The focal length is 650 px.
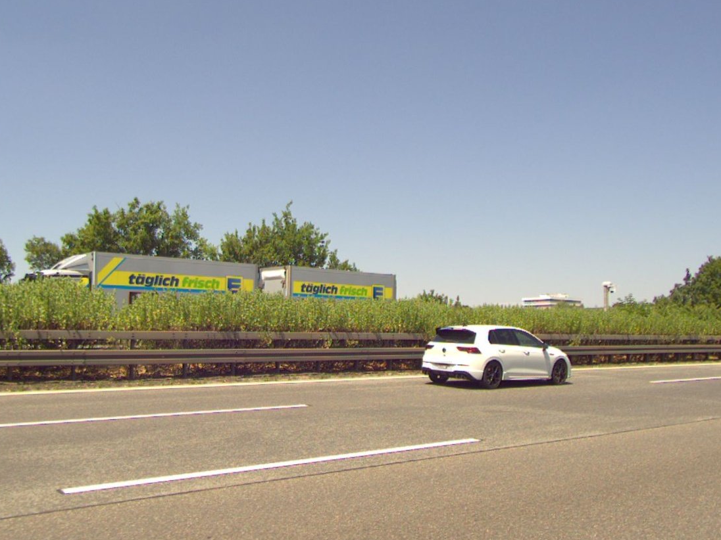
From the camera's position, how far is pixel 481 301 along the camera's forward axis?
24.5 metres

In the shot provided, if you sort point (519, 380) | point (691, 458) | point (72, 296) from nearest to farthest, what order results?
point (691, 458) < point (72, 296) < point (519, 380)

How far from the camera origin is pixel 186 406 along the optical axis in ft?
32.1

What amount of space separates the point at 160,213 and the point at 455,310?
2207 cm

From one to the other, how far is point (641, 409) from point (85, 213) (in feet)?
110

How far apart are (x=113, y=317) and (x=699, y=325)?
28.0 meters

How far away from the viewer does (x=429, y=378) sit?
14.3m

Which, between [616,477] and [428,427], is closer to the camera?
[616,477]

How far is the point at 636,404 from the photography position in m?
12.6

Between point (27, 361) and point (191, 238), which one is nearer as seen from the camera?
point (27, 361)

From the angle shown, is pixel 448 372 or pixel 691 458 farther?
pixel 448 372

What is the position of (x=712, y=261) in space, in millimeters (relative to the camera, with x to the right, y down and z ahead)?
(42653, -779, 87991)

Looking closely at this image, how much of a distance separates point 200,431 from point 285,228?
36541 mm

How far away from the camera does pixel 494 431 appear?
8.98 meters

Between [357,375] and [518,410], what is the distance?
5.76 metres

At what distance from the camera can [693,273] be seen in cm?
8234

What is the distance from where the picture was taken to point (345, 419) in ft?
30.2

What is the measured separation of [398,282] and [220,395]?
80.6 feet

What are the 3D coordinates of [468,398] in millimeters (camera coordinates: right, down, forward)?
(1979, 2328, 12497)

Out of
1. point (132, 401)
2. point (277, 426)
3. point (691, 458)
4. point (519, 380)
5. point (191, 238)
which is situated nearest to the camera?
point (691, 458)

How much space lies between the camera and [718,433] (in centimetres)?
954

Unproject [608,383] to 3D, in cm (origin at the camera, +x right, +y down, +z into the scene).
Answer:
(580, 264, 1635)

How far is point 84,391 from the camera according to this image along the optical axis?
11058 mm
